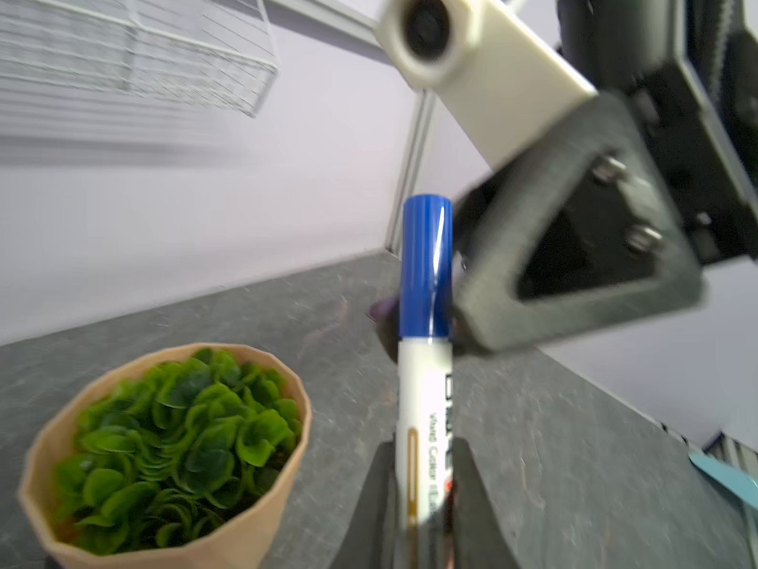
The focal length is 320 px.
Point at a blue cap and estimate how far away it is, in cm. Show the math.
Location: (426, 211)
Endpoints: (425, 337), (428, 195)
Size in pixels = sqrt((428 - 425)^2 + (337 - 195)^2) = 142 px
Real size ≈ 3.3 cm
Distance from the camera = focal length * real size / size in pixels = 320 * 3.3 / 142 = 7.4 cm
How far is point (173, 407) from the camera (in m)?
0.199
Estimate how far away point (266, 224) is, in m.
0.546
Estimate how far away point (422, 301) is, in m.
0.078
